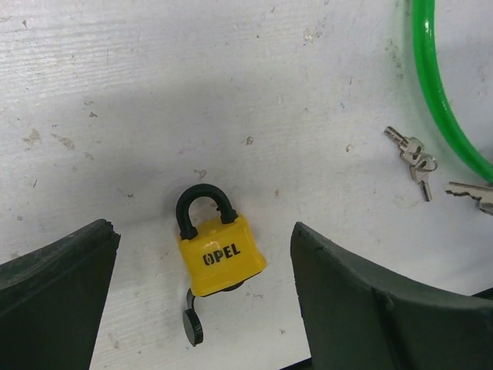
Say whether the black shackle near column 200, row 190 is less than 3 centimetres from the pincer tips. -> no
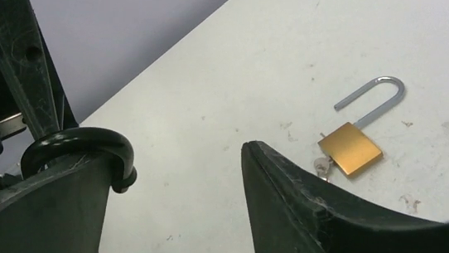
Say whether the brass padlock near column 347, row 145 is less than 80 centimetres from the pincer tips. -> yes
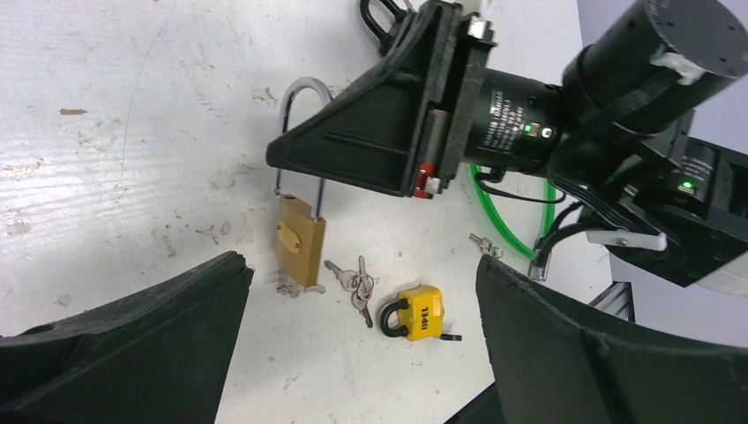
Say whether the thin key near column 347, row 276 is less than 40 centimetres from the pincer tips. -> yes
